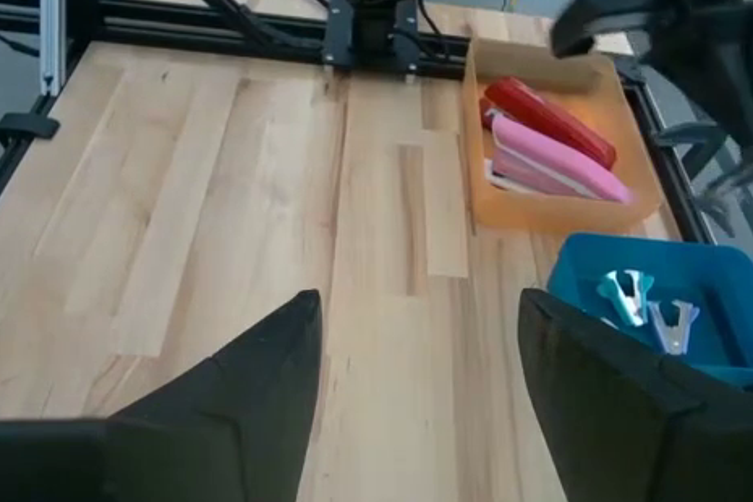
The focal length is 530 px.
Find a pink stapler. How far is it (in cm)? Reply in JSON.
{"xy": [544, 164], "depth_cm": 54.7}
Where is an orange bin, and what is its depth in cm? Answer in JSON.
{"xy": [577, 81], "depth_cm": 69.0}
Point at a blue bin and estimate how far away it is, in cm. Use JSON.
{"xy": [706, 276], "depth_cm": 52.4}
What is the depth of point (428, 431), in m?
0.430
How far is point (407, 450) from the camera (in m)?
0.419
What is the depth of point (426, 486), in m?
0.405
